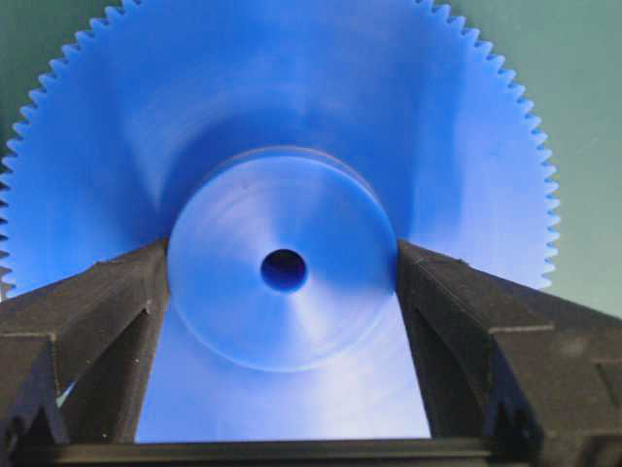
Q: Give the 3D distance separating the big bright-blue toothed plastic gear at (x=283, y=195) and point (x=613, y=91).
(A) 6.0 cm
(B) 10.4 cm
A: (B)
Q: How far is the big bright-blue toothed plastic gear at (x=283, y=195) from me, looking through this camera?
(A) 7.6 cm
(B) 15.6 cm
A: (B)
Q: What depth would a depth sensor at the camera report for point (x=413, y=43)?
(A) 16.2 cm
(B) 7.7 cm
A: (A)
Q: Find the distance between point (x=495, y=102) and the camera.
(A) 16.8 cm
(B) 27.8 cm
(C) 45.8 cm
(D) 10.2 cm
A: (A)
Q: Point (x=277, y=311) and point (x=413, y=43): distance?
(A) 12.2 cm
(B) 7.9 cm
(C) 5.2 cm
(D) 3.4 cm
A: (B)
Q: Work out how far point (x=445, y=121) is from the camera's viewpoint.
(A) 16.9 cm
(B) 8.4 cm
A: (A)
Q: distance camera point (x=20, y=289)
(A) 6.8 cm
(B) 17.7 cm
(C) 11.0 cm
A: (B)
